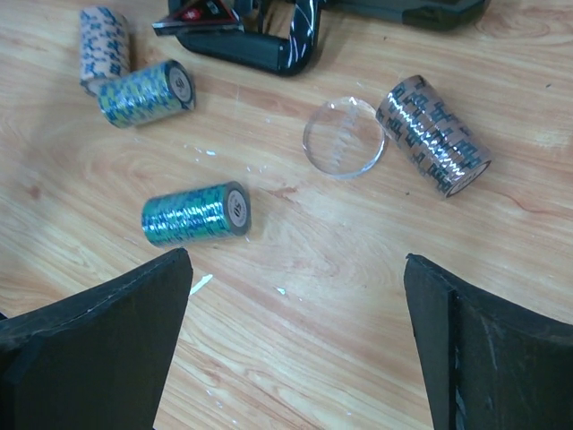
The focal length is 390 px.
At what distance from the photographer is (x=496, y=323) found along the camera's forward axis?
0.075 metres

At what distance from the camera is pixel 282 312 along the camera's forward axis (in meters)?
0.272

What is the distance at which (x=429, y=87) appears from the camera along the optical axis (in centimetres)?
22.5

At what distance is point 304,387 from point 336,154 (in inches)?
6.32

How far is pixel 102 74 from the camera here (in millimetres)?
326

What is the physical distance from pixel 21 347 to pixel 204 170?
25.7 cm

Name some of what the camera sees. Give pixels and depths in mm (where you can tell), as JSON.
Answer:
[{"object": "case handle", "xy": [267, 45], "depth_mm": 281}, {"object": "clear round disc", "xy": [345, 137]}]

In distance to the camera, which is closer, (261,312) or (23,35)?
(261,312)

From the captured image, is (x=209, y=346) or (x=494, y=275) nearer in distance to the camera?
(x=494, y=275)

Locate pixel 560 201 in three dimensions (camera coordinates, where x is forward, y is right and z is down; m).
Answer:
(0.217, 0.163, -0.008)

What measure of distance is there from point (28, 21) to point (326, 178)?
1.296ft

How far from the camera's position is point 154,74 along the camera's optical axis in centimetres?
29.8

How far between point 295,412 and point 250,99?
0.766 feet

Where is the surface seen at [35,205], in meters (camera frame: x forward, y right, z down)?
(0.385, -0.242, -0.009)

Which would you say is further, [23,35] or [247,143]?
[23,35]

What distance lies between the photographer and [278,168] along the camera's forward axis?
0.291 m

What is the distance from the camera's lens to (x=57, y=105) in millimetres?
395

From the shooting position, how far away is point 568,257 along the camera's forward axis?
0.692 feet
